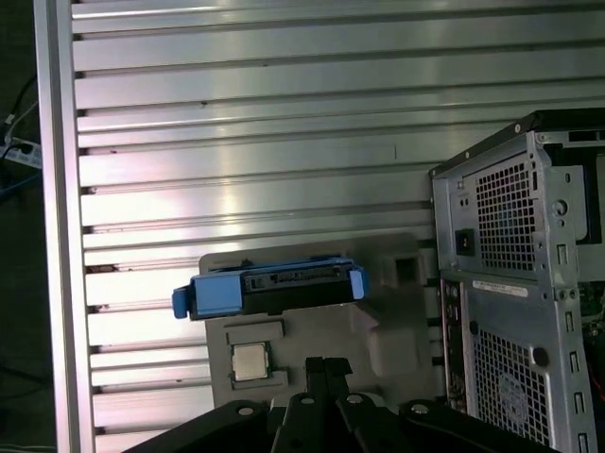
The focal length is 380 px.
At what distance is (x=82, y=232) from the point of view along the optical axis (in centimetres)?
37.8

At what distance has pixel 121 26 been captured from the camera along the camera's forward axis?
0.386 metres

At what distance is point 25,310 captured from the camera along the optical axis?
3.838 ft

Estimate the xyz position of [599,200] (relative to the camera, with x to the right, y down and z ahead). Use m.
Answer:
(0.183, -0.019, 0.227)

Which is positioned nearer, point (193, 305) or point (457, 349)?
point (193, 305)

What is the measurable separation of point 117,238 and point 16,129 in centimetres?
115.3

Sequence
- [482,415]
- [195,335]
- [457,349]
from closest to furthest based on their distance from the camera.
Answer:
[482,415] < [457,349] < [195,335]

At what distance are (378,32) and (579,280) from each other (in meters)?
0.304

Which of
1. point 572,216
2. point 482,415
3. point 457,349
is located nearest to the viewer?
point 572,216

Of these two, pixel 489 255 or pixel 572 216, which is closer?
pixel 572 216

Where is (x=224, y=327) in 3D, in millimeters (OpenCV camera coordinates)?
(-73, 93, 360)

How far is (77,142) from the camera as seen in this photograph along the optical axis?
0.382 m

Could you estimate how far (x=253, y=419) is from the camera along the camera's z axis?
10.3 cm

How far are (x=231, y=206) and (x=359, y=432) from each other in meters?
0.309

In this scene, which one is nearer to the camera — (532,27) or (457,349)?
(457,349)

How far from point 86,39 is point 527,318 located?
47.1 cm

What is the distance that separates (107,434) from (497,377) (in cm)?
36.3

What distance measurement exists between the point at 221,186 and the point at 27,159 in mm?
1133

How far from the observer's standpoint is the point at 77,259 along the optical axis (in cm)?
37.4

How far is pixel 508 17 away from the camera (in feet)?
1.299

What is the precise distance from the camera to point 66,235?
0.377 m

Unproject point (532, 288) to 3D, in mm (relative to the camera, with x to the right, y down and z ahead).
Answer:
(141, 35, 226)

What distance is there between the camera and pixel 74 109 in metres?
0.380
